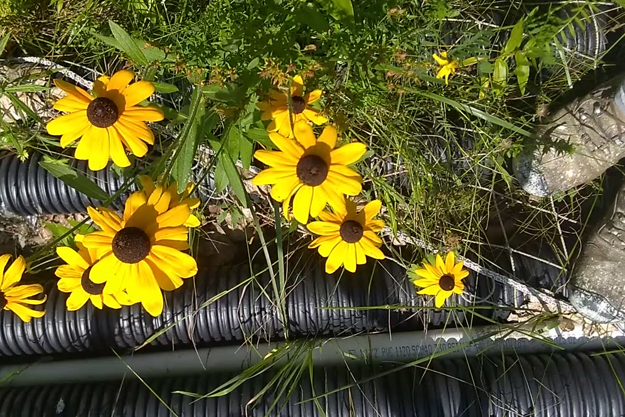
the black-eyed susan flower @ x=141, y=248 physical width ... 106 mm.
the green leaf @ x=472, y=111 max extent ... 163 mm.
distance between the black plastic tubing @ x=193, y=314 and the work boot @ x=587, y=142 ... 557 mm.
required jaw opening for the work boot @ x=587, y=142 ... 98 mm.
